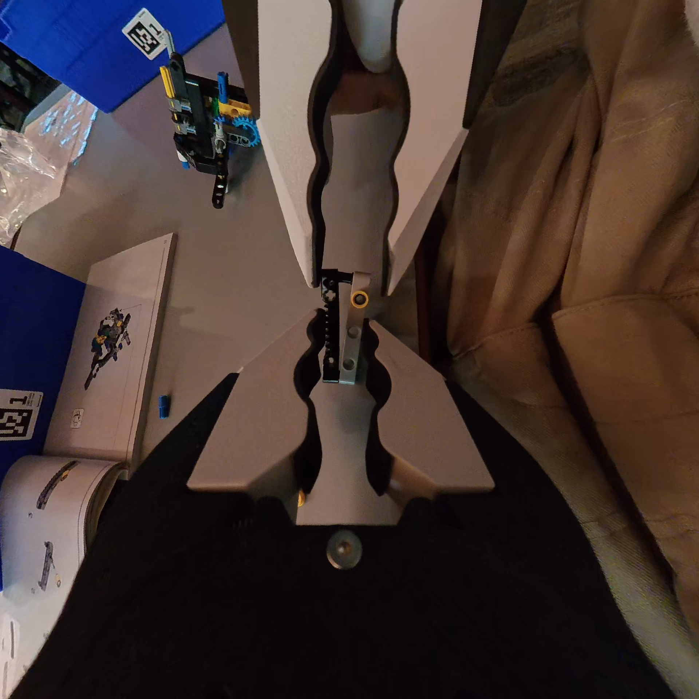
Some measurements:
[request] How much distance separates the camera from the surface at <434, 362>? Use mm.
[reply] 154 millimetres.
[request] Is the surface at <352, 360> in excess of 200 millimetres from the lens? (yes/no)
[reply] No.
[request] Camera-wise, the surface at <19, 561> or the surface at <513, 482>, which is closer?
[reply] The surface at <513, 482>.
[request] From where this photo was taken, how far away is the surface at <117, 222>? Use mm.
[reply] 308 millimetres.
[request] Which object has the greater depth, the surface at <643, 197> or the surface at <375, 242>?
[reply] The surface at <375, 242>.
